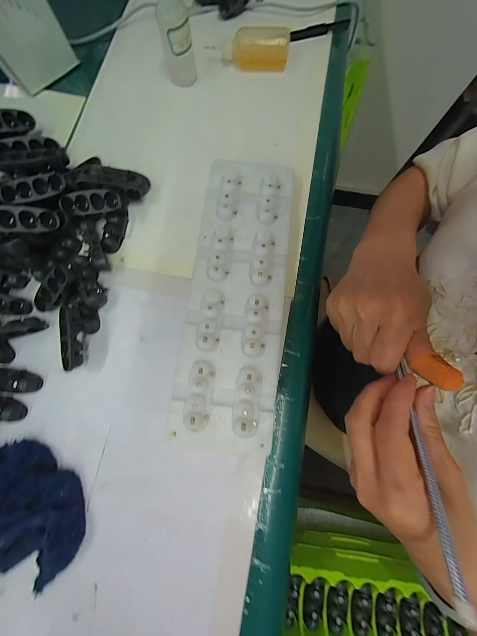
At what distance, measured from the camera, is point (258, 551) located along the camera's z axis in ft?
0.70

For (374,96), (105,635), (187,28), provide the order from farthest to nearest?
(374,96), (187,28), (105,635)

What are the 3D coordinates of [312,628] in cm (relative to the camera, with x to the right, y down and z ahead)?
(9.0, 38.2, 28.7)

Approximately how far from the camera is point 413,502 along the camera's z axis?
0.431 feet

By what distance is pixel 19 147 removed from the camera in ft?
0.91

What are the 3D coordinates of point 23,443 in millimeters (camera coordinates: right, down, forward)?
(-208, 122, 227)

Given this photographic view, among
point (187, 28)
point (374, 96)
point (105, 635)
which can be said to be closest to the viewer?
point (105, 635)

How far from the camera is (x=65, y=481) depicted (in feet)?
0.72

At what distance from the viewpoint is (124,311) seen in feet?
0.86

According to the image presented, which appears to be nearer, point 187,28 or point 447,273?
point 447,273

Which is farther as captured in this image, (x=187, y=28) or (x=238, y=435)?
(x=187, y=28)

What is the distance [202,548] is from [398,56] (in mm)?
1260

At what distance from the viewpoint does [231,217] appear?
0.27 meters

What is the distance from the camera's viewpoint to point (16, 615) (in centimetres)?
20.2

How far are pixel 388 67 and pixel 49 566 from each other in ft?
4.35

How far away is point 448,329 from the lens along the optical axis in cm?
21.1

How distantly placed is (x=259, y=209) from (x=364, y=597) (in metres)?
0.50

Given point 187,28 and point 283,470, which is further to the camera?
point 187,28

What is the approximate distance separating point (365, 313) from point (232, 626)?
0.29m

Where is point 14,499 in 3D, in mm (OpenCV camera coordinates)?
(-196, 159, 204)

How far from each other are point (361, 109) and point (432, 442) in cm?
110.2

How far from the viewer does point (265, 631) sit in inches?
8.01

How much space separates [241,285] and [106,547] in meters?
0.28
